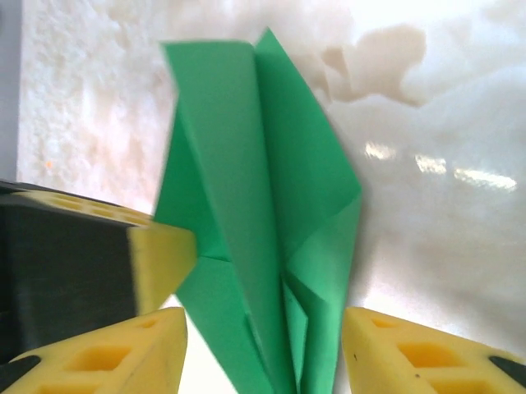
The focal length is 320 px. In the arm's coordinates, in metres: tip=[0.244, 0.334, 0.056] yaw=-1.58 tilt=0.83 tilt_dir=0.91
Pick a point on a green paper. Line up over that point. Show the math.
Green paper: pixel (265, 338)
Spot straight below the gripper: (335, 292)
Offset right in the picture ≈ -0.016 m
Offset up in the picture ≈ -0.015 m
Picture right, in the arm's axes = (cos(yaw), sin(yaw)) = (cos(-1.58), sin(-1.58)) = (-0.009, -1.000)
Picture up, in the arm's axes = (-sin(yaw), cos(yaw)) = (1.000, -0.009)
Move = offset right * picture right + offset up * picture up = -0.016 * (-0.009, -1.000) + (-0.015) * (1.000, -0.009) = (-0.015, 0.016) m
Target = tip + move = (0.244, 0.334) + (-0.015, 0.016) = (0.229, 0.350) m
Length of the move = sqrt((-0.015)^2 + 0.016^2) = 0.022 m
Lined up already (within 0.02 m)? 0.022 >= 0.02, so no
